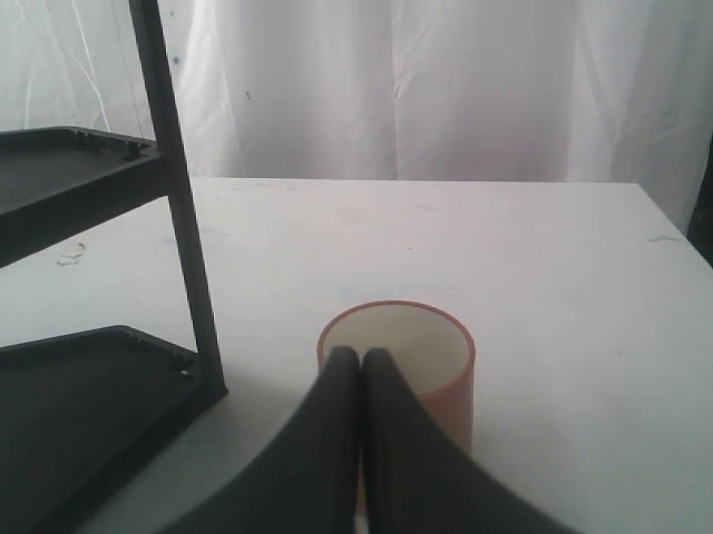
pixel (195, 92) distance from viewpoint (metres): 0.817
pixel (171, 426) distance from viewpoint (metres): 0.365
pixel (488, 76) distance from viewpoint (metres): 0.744
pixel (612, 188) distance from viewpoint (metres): 0.751
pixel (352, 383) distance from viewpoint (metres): 0.099
